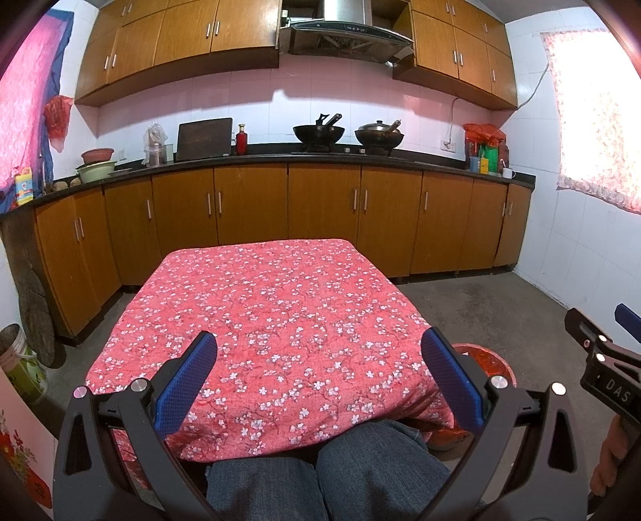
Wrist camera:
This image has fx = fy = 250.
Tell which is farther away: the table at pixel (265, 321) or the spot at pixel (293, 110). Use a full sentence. Checking the table at pixel (265, 321) against the spot at pixel (293, 110), the farther from the camera turns out to be the spot at pixel (293, 110).
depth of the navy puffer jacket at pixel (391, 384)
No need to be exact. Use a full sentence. I can't tell, because I don't see any navy puffer jacket.
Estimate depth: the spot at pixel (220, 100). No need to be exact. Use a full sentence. The z-distance from the camera to the spot at pixel (220, 100) is 1.4 m.
